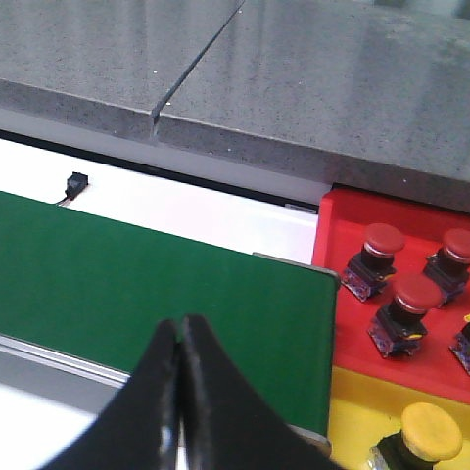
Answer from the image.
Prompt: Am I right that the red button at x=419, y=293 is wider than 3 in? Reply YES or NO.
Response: NO

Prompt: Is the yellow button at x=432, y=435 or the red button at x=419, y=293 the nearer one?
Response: the yellow button

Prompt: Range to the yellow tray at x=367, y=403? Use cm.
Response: 40.3 cm

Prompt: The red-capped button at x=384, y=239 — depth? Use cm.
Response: 45.1 cm

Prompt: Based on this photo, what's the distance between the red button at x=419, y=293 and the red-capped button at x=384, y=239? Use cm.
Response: 6.6 cm

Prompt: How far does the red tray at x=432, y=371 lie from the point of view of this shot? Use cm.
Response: 43.3 cm

